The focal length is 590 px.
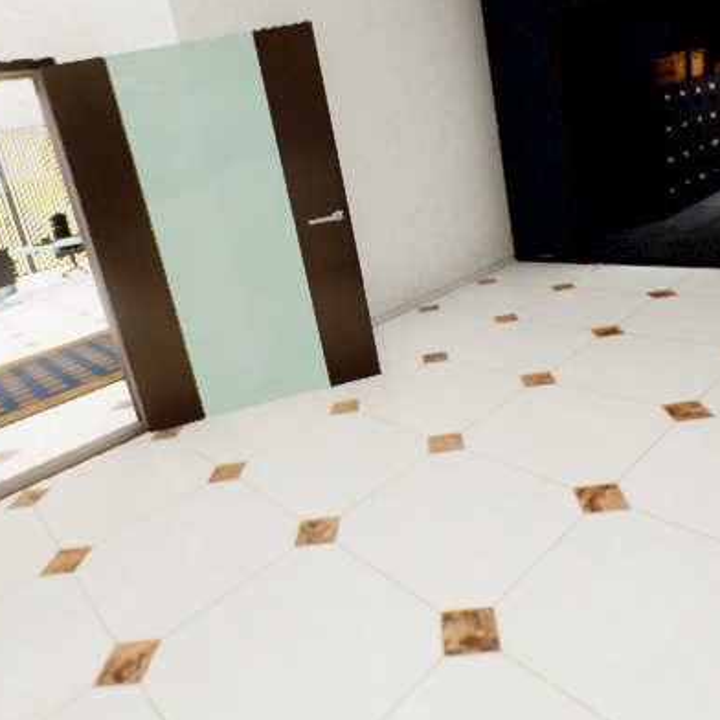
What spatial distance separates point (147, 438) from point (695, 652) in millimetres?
2824

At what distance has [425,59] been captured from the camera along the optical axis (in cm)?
449

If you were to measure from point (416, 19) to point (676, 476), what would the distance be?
3844 mm

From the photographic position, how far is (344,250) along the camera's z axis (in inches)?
133

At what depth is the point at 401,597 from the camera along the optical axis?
1981 mm

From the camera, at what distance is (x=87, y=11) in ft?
9.60

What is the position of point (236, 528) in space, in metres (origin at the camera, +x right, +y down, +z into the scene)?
(-0.51, 0.67, 2.50)

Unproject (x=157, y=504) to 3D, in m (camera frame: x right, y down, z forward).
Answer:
(-0.93, 0.64, 2.80)

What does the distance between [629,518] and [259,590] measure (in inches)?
50.8

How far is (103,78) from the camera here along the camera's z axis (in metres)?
2.86

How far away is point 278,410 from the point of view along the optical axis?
3.49 metres

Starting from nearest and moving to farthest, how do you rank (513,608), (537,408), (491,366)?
(513,608)
(537,408)
(491,366)

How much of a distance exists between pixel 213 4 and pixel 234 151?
884 mm

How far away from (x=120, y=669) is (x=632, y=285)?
3.93 m

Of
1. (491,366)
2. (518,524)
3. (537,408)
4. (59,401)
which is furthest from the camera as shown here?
(59,401)

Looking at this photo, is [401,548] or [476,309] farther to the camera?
[476,309]

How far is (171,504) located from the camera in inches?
109

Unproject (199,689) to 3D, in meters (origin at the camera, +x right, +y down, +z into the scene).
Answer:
(-0.46, 0.93, 1.82)

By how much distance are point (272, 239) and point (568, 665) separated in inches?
117

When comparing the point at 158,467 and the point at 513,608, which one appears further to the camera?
the point at 158,467

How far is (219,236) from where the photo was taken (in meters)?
3.64

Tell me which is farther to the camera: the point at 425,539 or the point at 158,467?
the point at 158,467

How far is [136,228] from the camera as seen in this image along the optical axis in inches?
123
